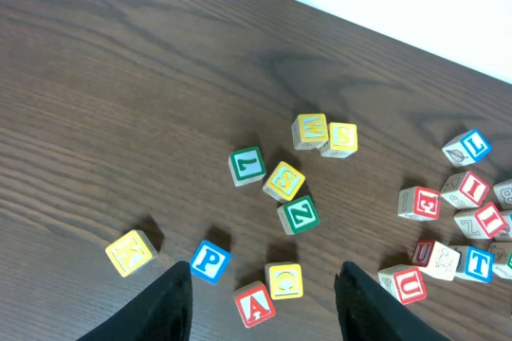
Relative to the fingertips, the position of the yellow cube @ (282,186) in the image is higher.
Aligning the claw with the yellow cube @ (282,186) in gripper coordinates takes 2 centimetres right and 7 centimetres down.
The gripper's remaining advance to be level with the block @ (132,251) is 14 centimetres.
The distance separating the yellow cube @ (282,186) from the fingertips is 21 centimetres.
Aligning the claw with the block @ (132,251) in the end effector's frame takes 11 centimetres left and 11 centimetres down.
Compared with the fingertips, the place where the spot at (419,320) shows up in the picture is lower.
